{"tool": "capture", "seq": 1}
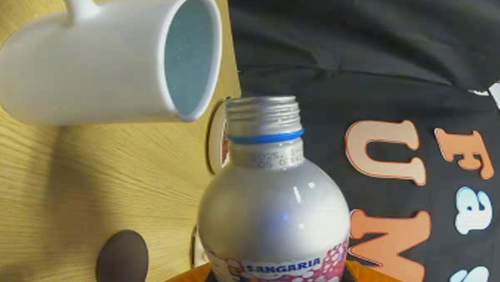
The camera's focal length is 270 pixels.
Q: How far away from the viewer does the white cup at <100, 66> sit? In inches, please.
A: 3.3
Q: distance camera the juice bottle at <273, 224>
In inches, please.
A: 3.6
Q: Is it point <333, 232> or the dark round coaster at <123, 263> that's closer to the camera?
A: point <333, 232>
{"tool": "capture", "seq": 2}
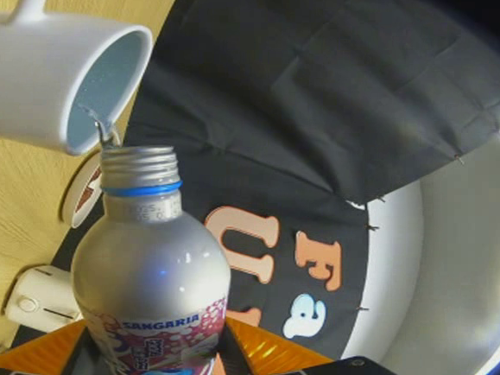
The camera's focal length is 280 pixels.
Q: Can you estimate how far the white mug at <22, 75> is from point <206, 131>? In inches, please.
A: 35.4
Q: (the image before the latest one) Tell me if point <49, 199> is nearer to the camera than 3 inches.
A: Nope
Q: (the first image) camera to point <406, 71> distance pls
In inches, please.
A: 35.2
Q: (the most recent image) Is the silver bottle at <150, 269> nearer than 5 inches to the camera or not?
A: Yep
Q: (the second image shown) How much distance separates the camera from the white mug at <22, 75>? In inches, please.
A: 2.2
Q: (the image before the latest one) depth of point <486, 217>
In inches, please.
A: 28.3
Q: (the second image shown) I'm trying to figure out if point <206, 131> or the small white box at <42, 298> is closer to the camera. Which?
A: small white box at <42, 298>
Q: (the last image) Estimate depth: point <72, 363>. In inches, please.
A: 2.8
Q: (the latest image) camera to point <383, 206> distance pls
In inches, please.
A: 67.6
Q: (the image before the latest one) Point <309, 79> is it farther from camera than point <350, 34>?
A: Yep
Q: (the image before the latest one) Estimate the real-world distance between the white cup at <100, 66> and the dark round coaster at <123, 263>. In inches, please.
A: 9.0
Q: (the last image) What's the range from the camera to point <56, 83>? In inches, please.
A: 2.4
